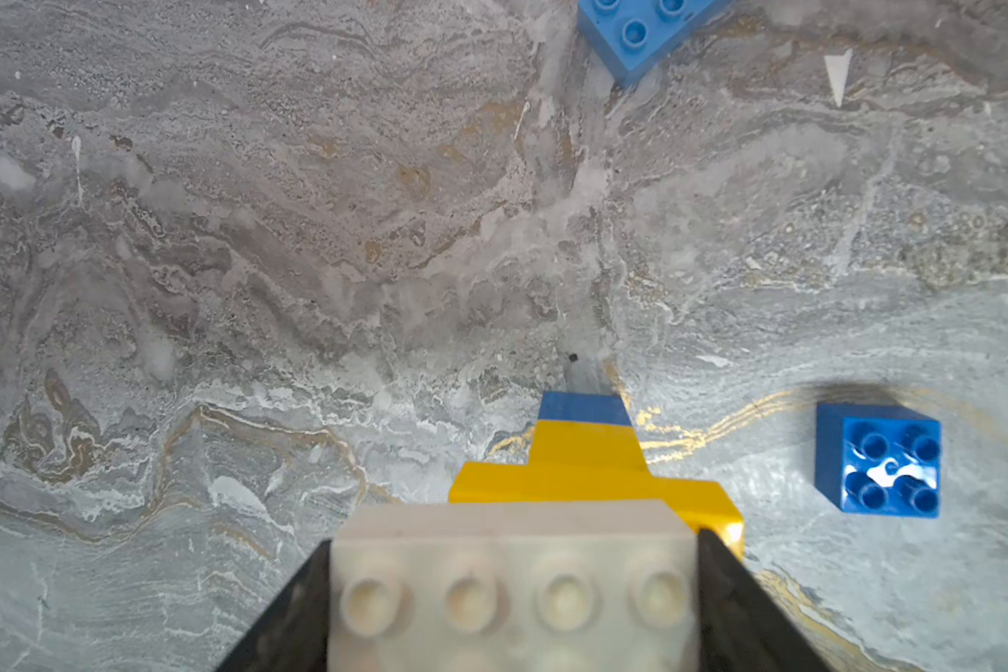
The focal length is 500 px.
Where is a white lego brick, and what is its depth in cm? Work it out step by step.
Location: (511, 575)
Edges: (332, 603), (695, 603)
Size in the image = 695 - 332 = 363 px
Physical size ~ 5.6 cm
Depth = focal length * physical size / size in the image = 500 * 5.6 / 363 = 7.7 cm
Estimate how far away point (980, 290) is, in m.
0.178
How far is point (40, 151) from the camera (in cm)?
22.9
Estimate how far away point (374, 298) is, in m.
0.208
